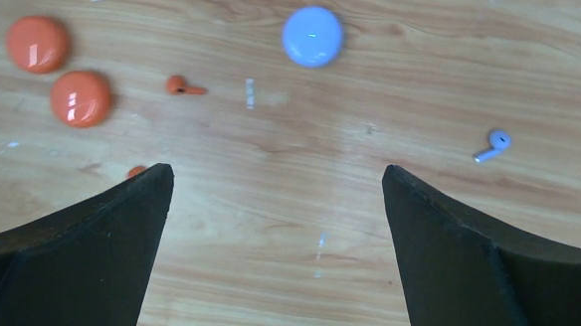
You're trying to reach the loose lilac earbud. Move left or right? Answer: Right
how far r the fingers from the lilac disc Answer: ~18.6 cm
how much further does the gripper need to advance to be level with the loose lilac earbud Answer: ~11.7 cm
